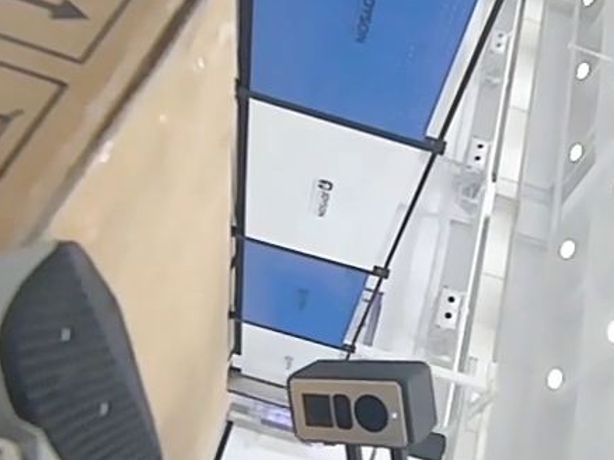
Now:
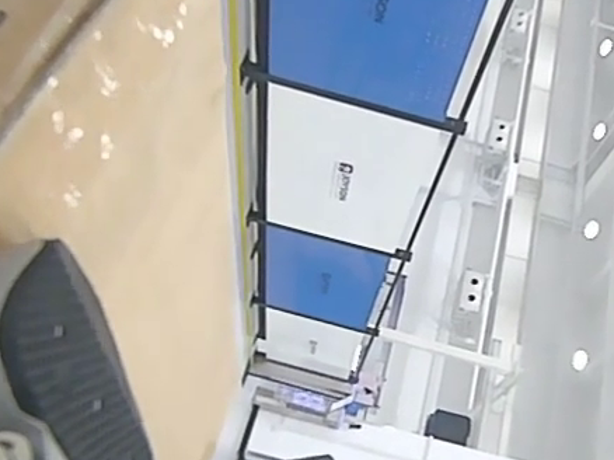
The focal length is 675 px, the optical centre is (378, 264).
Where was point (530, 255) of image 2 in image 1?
[507, 274]
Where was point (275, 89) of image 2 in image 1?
[256, 105]
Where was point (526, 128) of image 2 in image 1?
[504, 148]
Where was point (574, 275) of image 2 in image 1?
[549, 294]
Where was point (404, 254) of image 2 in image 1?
[382, 271]
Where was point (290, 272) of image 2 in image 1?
[268, 288]
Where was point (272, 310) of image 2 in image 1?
[249, 325]
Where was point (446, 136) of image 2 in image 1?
[425, 155]
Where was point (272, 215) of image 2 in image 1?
[251, 230]
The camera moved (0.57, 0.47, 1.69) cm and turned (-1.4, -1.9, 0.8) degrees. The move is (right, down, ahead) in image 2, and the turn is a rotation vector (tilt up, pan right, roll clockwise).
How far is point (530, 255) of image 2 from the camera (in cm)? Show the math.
Same point in image 1: (507, 274)
Lens distortion: small
Without the rotation = (507, 274) rotated by (1.4, 1.9, -0.8) degrees = (530, 256)
Disparity in y = 256 - 255 = 1 px, too small to triangulate
Estimated depth ≈ 721.1 cm
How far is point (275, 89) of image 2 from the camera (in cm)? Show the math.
Same point in image 1: (256, 105)
Lens distortion: small
Without the rotation = (256, 105) rotated by (1.4, 1.9, -0.8) degrees = (276, 90)
Disparity in x = 276 - 275 = 1 px, too small to triangulate
Estimated depth ≈ 330.8 cm
